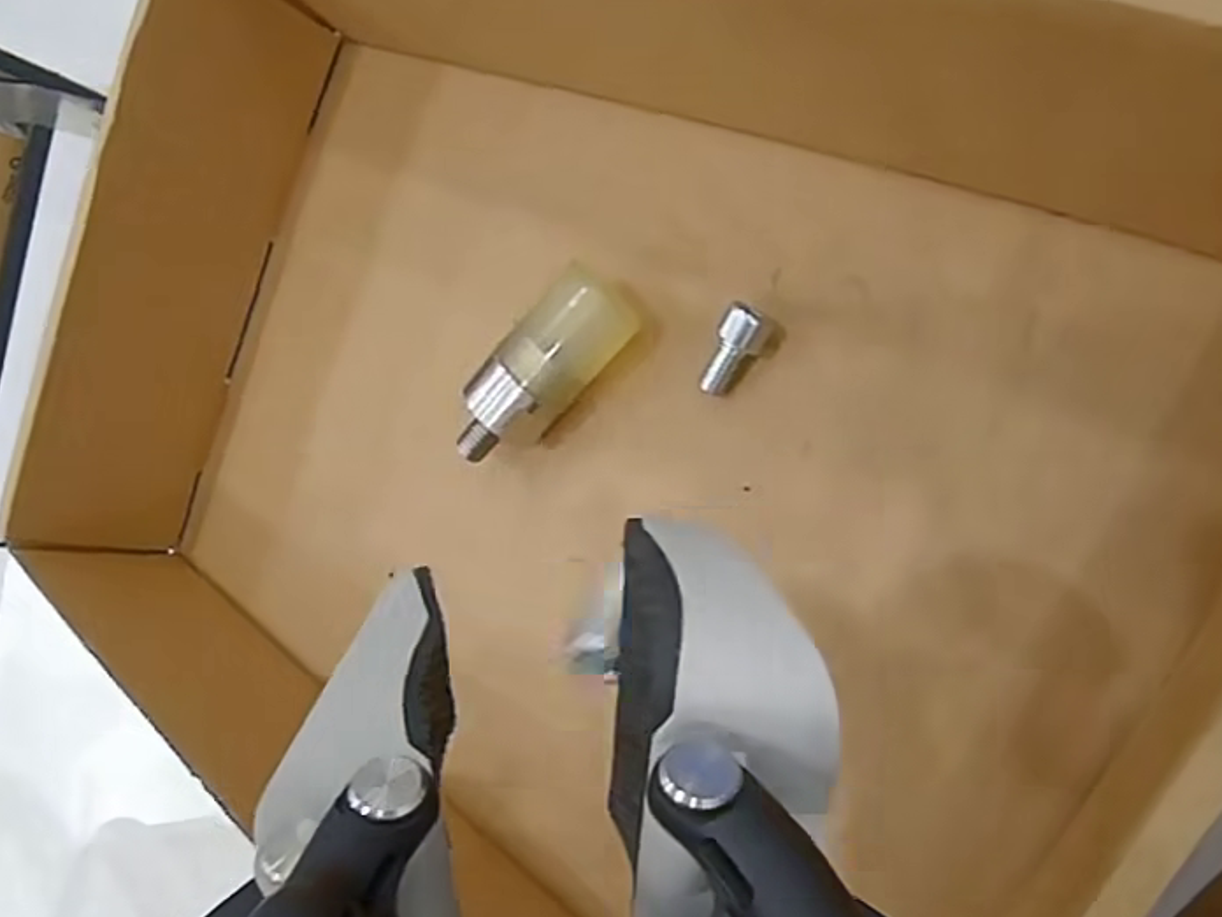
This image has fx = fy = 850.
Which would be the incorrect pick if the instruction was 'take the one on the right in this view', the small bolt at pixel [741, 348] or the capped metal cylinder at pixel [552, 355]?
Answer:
the capped metal cylinder
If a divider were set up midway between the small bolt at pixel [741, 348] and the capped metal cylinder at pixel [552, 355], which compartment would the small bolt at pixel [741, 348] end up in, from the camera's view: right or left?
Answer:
right
